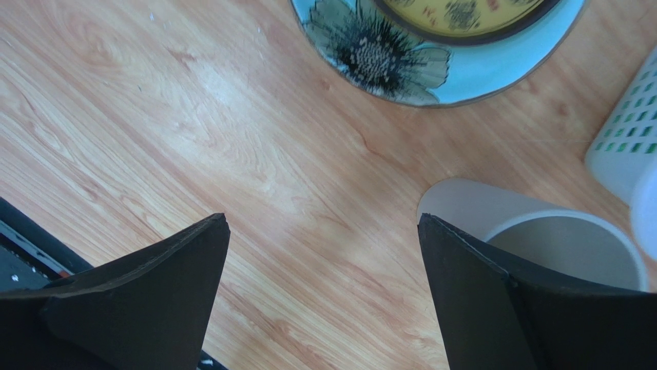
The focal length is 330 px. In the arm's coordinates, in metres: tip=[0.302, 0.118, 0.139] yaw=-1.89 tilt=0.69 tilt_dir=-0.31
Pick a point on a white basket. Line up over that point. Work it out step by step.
White basket: at (621, 154)
Going straight down, the gripper lands at: (326, 175)
Offset right in the picture ≈ 0.183 m
Offset up in the picture ≈ 0.022 m
Picture right, in the arm's axes = (cos(yaw), sin(yaw)) = (cos(-1.89), sin(-1.89)) = (-0.314, -0.949)
Picture up, in the arm's axes = (-sin(yaw), cos(yaw)) = (0.949, -0.314)
Move = offset right * picture right + offset up * picture up = 0.183 * (-0.314, -0.949) + 0.022 * (0.949, -0.314) = (-0.037, -0.181) m
Goal = tip + move = (0.302, 0.118) + (-0.037, -0.181) = (0.265, -0.063) m
Distance to move = sqrt((-0.037)^2 + (-0.181)^2) = 0.185 m
Already lined up (within 0.02 m)? 0.185 >= 0.02, so no
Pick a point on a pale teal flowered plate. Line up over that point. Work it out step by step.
Pale teal flowered plate: at (416, 72)
Going straight down, the gripper lands at: (326, 175)
Offset right in the picture ≈ 0.062 m
Offset up in the picture ≈ 0.075 m
Picture right, in the arm's axes = (cos(yaw), sin(yaw)) = (cos(-1.89), sin(-1.89)) = (-0.314, -0.949)
Picture up, in the arm's axes = (-sin(yaw), cos(yaw)) = (0.949, -0.314)
Move = offset right * picture right + offset up * picture up = 0.062 * (-0.314, -0.949) + 0.075 * (0.949, -0.314) = (0.052, -0.082) m
Goal = tip + move = (0.302, 0.118) + (0.052, -0.082) = (0.354, 0.036) m
Distance to move = sqrt(0.052^2 + (-0.082)^2) = 0.097 m
Already lined up (within 0.02 m)? 0.097 >= 0.02, so no
